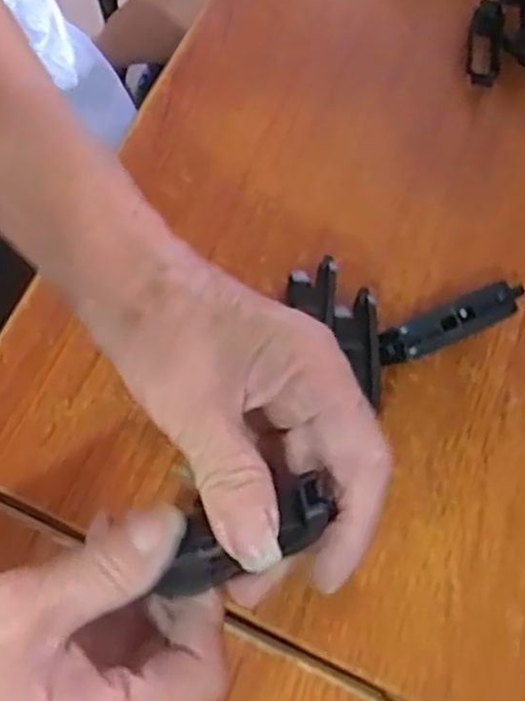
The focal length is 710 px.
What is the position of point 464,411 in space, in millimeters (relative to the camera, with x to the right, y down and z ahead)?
(95, 27, 352)

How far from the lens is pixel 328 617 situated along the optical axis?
1.047 feet

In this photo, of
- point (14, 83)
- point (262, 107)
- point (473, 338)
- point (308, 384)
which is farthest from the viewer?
point (262, 107)

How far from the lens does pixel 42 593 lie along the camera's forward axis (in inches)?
8.60

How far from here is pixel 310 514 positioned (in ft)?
0.742

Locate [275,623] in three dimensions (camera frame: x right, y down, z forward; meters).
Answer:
(0.004, 0.111, 0.316)

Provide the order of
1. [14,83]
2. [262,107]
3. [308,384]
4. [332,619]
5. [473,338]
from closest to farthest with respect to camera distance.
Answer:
1. [308,384]
2. [14,83]
3. [332,619]
4. [473,338]
5. [262,107]

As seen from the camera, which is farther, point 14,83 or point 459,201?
point 459,201

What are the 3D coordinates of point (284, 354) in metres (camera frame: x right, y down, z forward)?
(0.007, 0.000, 0.229)

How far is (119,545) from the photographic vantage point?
0.229m

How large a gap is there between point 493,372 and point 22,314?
23.0cm

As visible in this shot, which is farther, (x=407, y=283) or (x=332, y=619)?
(x=407, y=283)

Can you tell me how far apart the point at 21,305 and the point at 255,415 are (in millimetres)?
148

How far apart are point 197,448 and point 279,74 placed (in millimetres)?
270

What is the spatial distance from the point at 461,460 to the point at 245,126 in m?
0.206

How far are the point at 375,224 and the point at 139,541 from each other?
21.8cm

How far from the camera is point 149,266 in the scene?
22.6 centimetres

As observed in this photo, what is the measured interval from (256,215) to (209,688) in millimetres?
222

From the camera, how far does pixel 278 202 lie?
0.373 metres

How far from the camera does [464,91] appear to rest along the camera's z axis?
0.407 metres

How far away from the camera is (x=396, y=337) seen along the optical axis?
0.337 m

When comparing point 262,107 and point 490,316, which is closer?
point 490,316

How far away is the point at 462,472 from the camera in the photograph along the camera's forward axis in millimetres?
343
